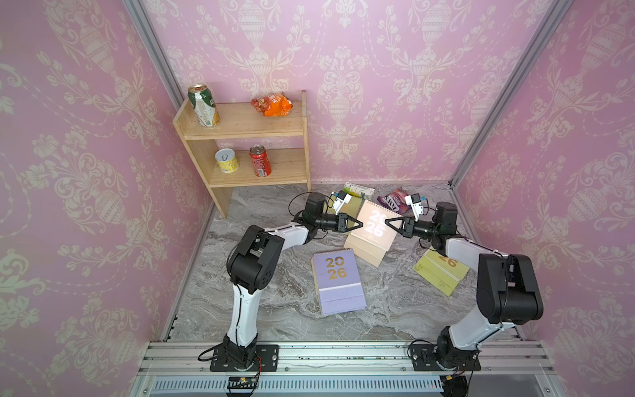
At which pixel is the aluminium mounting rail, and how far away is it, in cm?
(332, 369), 74.1 cm
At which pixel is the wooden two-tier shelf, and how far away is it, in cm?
(236, 121), 82.1 cm
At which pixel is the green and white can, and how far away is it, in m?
(200, 97), 0.711 m
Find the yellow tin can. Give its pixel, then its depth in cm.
(226, 158), 93.8 cm
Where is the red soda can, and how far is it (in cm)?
(261, 159), 88.3 cm
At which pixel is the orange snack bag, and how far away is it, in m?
(279, 105), 0.779 m
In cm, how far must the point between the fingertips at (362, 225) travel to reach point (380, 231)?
6.4
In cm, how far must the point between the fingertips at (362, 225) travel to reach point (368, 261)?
14.6
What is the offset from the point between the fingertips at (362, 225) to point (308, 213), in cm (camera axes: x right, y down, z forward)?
-19.1, -4.6, -8.5
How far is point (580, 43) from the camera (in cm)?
65.9
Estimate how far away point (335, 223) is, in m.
0.843
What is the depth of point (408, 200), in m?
0.825
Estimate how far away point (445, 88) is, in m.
0.891
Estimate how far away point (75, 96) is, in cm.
55.2
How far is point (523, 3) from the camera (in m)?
0.702
